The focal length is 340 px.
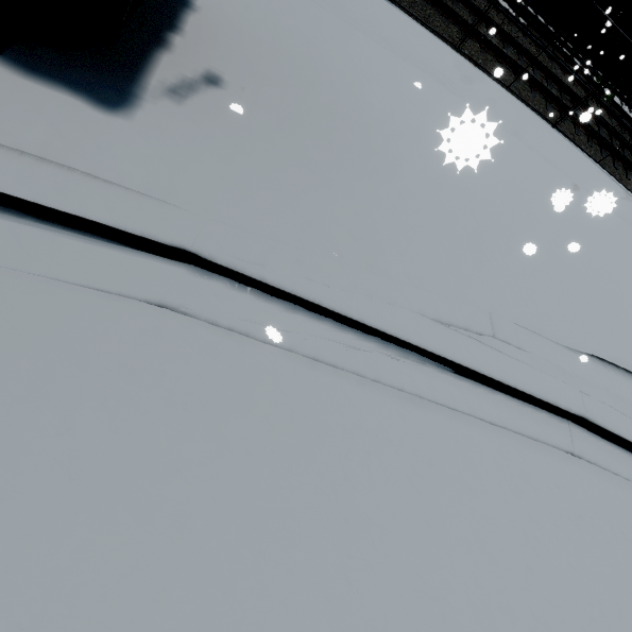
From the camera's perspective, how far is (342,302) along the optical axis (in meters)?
3.02

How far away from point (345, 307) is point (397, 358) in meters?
0.81

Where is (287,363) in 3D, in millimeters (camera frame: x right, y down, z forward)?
(-240, 399, 2852)

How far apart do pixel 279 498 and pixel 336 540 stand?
52 centimetres

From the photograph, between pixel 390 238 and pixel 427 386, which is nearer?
pixel 427 386

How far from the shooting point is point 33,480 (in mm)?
1872

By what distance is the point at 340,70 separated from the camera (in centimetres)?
480

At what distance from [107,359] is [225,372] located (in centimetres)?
78

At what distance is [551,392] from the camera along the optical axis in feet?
13.0

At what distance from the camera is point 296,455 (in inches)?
102

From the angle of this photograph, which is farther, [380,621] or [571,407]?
[571,407]

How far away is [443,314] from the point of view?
11.7 ft

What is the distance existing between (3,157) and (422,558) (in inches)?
163

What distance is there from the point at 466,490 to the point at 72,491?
3093mm

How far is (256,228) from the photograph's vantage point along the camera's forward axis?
2943 millimetres

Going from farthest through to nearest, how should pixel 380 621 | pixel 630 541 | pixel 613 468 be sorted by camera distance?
pixel 613 468
pixel 630 541
pixel 380 621

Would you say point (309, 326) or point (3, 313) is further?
point (309, 326)

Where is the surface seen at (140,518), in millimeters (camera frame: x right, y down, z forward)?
(-1027, 1187, 2017)

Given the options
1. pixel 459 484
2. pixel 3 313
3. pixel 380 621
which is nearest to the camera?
pixel 3 313

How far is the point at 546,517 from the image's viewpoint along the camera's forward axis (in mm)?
3509

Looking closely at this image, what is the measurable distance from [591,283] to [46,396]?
7.48m

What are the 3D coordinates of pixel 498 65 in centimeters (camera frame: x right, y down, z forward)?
(495, -679, 906)

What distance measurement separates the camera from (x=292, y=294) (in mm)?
2897
